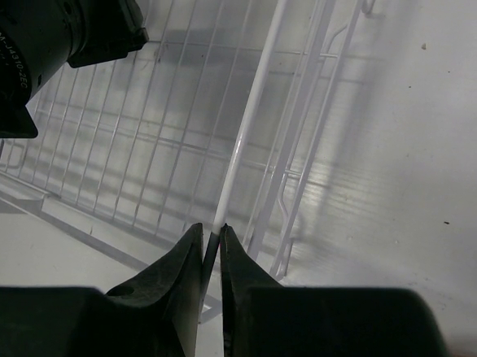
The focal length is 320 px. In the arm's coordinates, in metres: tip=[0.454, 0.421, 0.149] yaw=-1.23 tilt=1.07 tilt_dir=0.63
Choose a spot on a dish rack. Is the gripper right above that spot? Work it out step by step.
Dish rack: at (186, 132)
Spot straight below the gripper: (290, 233)
Gap right in the picture ~ -0.101 m
Gap up in the picture ~ 0.099 m
Picture right, in the arm's axes = (cos(yaw), sin(yaw)) = (cos(-1.23), sin(-1.23)) = (0.334, -0.942)
Picture up, in the arm's axes = (-sin(yaw), cos(yaw)) = (0.942, 0.334)
Move = gap right * picture right + gap up * picture up = -0.101 * (0.334, -0.942) + 0.099 * (0.942, 0.334) = (0.060, 0.128) m
Goal = tip + move = (0.454, 0.421) + (0.060, 0.128) = (0.514, 0.549) m
Distance to move = sqrt(0.060**2 + 0.128**2) = 0.141 m
Lined up (within 0.02 m)? 0.141 >= 0.02, so no
